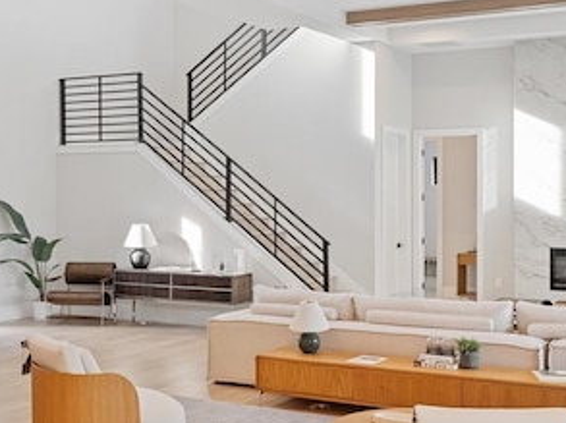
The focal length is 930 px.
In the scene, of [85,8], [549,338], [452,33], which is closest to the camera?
[549,338]

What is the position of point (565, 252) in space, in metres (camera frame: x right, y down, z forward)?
(3.24, 0.46, 10.92)

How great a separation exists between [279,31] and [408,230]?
3.10 metres

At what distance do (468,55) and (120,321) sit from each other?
5417mm

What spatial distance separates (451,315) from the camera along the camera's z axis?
6.60 metres

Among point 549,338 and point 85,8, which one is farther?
point 85,8

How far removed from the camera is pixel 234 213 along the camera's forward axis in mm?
11852

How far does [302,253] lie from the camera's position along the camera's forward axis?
11654 millimetres

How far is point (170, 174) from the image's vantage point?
11.8 m

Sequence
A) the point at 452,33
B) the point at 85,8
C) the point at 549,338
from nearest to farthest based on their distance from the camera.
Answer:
the point at 549,338, the point at 452,33, the point at 85,8

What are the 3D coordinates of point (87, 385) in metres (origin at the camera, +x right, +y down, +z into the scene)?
(-1.01, 0.90, 4.79)

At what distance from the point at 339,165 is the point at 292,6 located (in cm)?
275

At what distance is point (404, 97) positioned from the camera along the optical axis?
11.8 meters

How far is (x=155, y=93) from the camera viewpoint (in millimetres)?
13482

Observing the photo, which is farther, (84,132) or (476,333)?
(84,132)

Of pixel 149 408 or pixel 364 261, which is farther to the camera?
pixel 364 261

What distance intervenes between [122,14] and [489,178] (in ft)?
18.8

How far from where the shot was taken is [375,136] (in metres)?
11.2

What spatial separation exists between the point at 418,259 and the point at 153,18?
206 inches

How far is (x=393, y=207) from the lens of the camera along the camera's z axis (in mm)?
11627

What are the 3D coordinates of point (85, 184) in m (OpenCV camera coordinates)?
(-2.62, -0.36, 12.31)

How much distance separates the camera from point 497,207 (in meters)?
11.6

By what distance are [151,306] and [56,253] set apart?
170 centimetres
